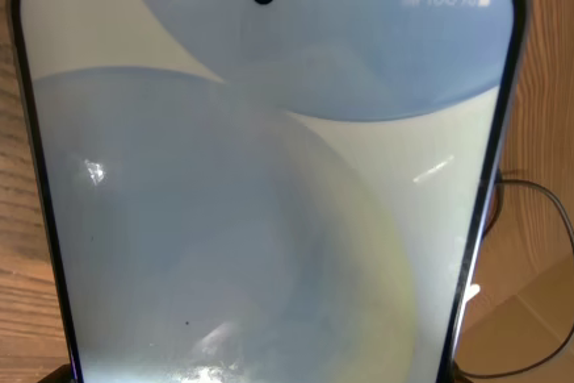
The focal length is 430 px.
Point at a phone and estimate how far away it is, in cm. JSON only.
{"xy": [267, 133], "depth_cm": 6.7}
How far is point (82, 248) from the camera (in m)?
0.074
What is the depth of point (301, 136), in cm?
6.7
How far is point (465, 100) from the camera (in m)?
0.064
